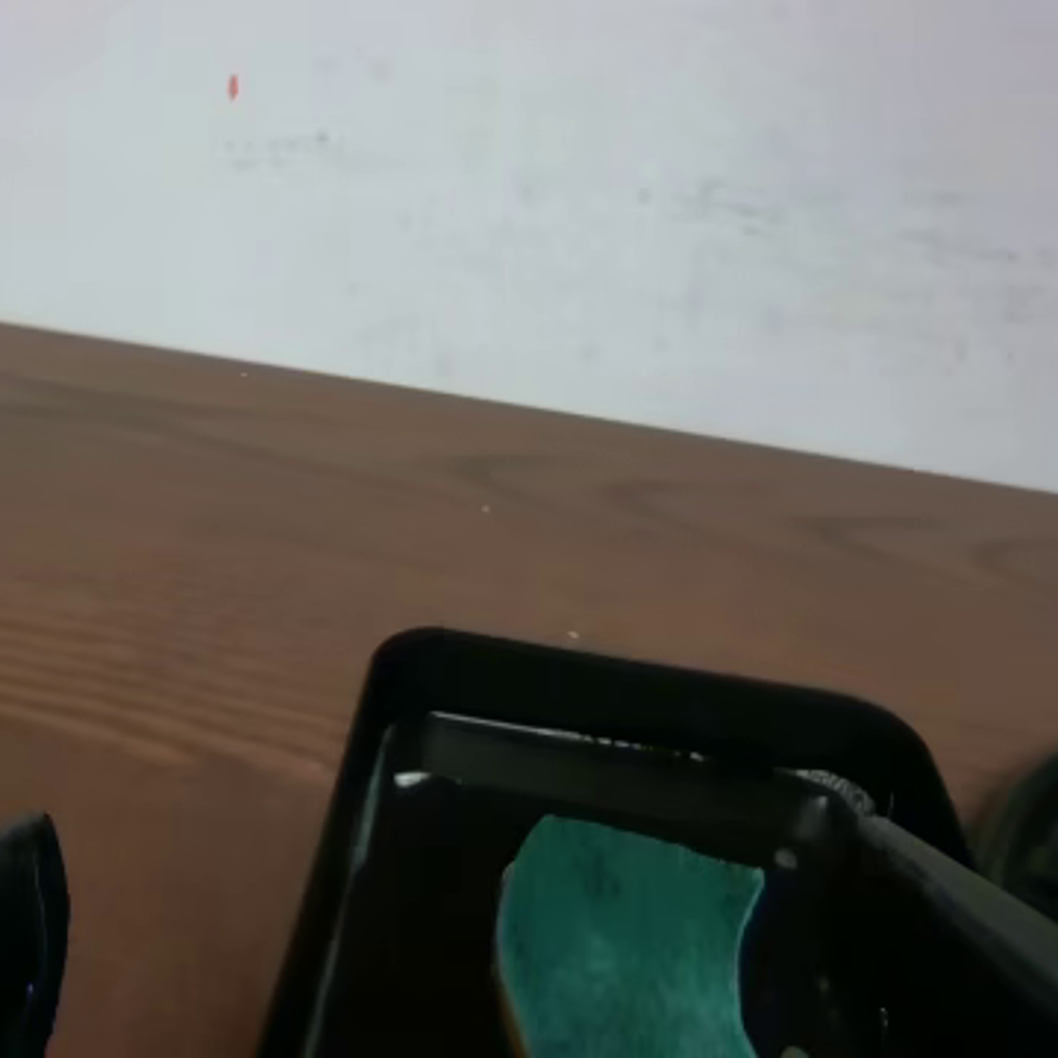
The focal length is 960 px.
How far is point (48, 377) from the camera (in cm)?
56.5
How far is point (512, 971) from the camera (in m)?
0.240
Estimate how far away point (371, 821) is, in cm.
30.1
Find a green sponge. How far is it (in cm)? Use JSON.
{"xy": [624, 915], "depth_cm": 24.9}
